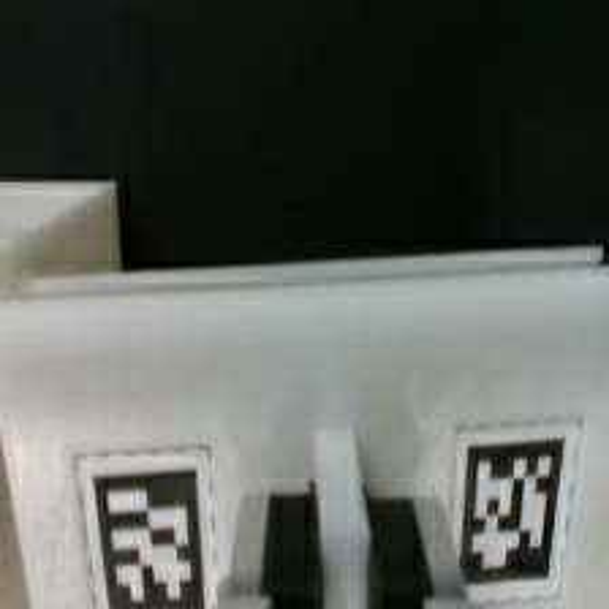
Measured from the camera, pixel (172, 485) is 4.3 inches away.
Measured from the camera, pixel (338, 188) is 5.3 inches away.
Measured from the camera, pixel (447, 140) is 5.2 inches away.
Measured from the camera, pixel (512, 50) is 5.1 inches away.
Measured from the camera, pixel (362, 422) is 4.3 inches away.
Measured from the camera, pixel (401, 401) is 4.3 inches away.
